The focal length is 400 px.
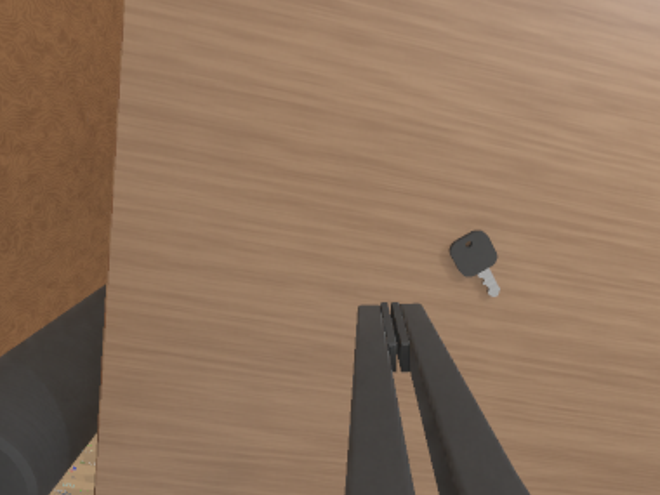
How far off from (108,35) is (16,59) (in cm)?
22.2

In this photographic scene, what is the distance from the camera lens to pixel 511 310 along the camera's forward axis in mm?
238

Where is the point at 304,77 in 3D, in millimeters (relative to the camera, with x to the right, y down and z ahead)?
(-12, -87, 202)

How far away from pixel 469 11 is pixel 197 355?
9.47 inches

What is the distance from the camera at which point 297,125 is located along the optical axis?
20.9 cm

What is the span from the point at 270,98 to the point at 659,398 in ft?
1.007

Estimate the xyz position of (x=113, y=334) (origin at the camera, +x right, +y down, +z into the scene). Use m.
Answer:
(-0.123, 0.049, 0.245)

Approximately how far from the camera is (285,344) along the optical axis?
0.808ft

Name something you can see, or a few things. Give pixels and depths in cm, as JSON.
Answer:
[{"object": "key", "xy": [476, 257], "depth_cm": 22.5}]

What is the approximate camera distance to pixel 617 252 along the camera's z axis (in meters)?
0.227

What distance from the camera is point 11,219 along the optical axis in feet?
1.931

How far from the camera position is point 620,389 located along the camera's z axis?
25.4cm

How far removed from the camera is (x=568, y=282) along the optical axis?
0.763 feet

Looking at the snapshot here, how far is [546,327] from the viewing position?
24.1 centimetres
